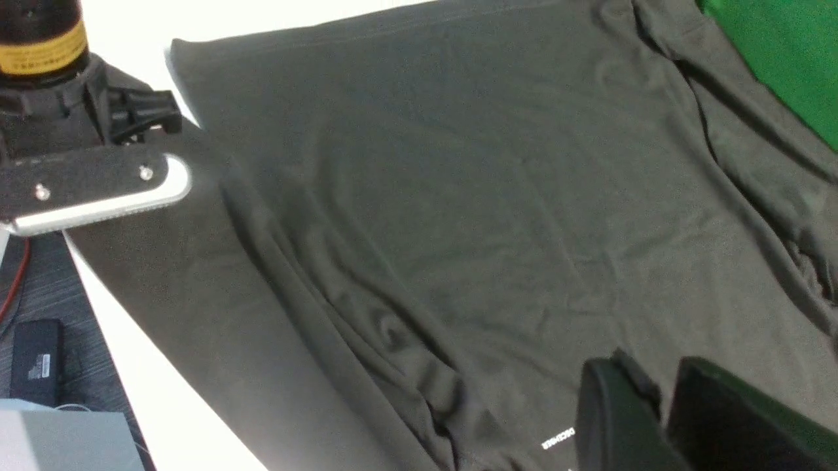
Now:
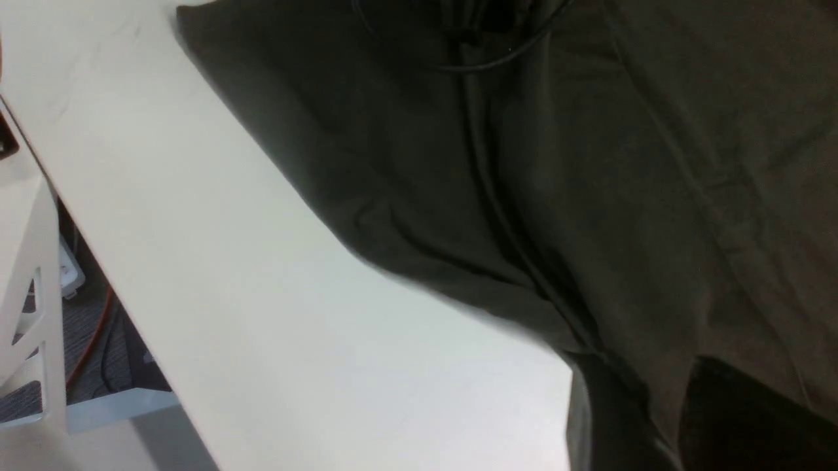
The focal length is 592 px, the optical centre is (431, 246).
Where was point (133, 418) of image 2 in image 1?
[23, 413]
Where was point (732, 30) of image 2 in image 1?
[612, 152]
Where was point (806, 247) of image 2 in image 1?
[645, 320]
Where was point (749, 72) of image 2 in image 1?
[621, 185]
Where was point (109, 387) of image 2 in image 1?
out of view
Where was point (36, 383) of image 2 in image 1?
out of view
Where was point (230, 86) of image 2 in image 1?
[208, 112]
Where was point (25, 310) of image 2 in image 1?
out of view
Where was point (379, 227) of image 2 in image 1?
[315, 245]
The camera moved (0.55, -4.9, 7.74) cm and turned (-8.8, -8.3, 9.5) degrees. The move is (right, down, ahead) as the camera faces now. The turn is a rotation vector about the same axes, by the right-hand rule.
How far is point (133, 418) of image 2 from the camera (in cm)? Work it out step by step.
Same point in image 1: (23, 413)
Lens distortion: small
Corrected for the turn = (23, 413) rotated by (8.8, 8.3, -9.5) degrees = (172, 360)
Shift in y = 360 - 418 = -58 px
Pixels from centre = 360 - 246 = 114 px
Depth = (focal length * move down - pixels from centre * move ahead) / shift = (592 * (-4.9) - 114 * 7.74) / (-58) = (-2900.8 - 882.36) / (-58) = -3783.16 / (-58) = 65.2 cm
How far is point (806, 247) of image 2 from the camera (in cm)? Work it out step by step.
Same point in image 1: (645, 320)
Lens distortion: small
Corrected for the turn = (645, 320) rotated by (8.8, 8.3, -9.5) degrees = (749, 185)
Shift in y = 185 - 247 = -62 px
Pixels from centre = 185 - 246 = -61 px
Depth = (focal length * move down - pixels from centre * move ahead) / shift = (592 * (-4.9) - (-61) * 7.74) / (-62) = (-2900.8 - (-472.14)) / (-62) = -2428.66 / (-62) = 39.2 cm
